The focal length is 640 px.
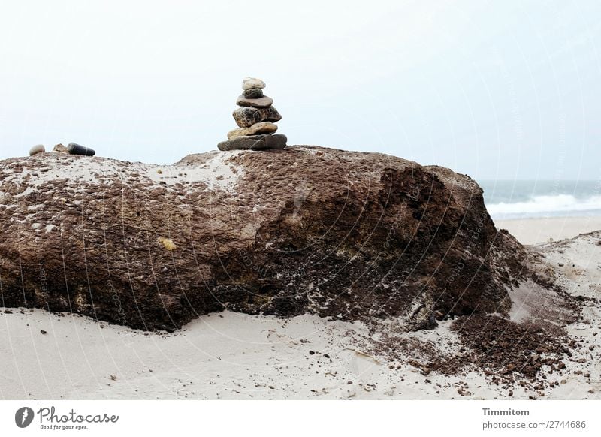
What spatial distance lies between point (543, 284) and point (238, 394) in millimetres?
7131

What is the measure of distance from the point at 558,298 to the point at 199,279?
661cm

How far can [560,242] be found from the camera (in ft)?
46.9

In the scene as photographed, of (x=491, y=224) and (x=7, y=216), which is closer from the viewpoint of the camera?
(x=7, y=216)

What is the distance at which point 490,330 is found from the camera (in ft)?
30.4

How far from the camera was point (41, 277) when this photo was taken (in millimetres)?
7645

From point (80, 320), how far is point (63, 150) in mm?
3720

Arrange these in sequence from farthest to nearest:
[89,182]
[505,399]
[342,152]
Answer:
[342,152] → [89,182] → [505,399]

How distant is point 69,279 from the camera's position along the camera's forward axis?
7688 millimetres

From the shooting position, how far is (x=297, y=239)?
353 inches

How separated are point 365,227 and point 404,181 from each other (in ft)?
3.57

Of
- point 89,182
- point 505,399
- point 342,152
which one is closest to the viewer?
point 505,399

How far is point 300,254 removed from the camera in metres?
8.95

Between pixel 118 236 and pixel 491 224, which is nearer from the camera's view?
pixel 118 236

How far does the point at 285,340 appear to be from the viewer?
810 centimetres

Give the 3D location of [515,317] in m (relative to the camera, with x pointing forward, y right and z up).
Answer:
(10.05, 3.40, -1.57)

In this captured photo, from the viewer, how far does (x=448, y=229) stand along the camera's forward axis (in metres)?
10.2

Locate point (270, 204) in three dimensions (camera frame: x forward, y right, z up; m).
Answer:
(9.03, -0.43, 0.20)

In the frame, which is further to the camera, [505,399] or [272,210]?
[272,210]

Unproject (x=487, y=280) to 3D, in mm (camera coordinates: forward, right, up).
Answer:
(10305, 3033, -1003)

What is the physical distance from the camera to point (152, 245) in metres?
8.16

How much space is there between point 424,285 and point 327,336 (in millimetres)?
1993

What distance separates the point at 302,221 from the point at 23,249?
3636mm
